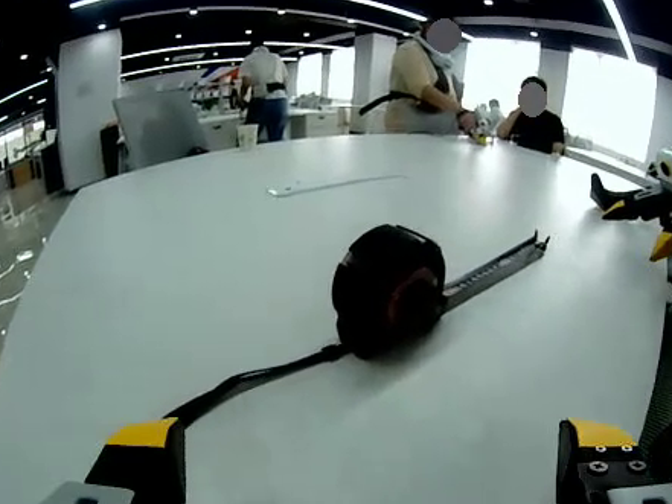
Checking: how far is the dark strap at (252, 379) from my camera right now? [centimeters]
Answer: ~22.1 centimeters
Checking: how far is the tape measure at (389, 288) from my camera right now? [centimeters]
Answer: ~20.0 centimeters
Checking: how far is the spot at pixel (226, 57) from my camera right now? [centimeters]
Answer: ~565.0 centimeters
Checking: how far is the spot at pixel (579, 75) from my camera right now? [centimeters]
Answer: ~315.7 centimeters
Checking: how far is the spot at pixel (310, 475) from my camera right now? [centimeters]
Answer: ~15.8 centimeters
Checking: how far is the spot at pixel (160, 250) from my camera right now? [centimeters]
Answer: ~42.2 centimeters
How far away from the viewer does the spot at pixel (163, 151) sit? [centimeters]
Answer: ~121.9 centimeters
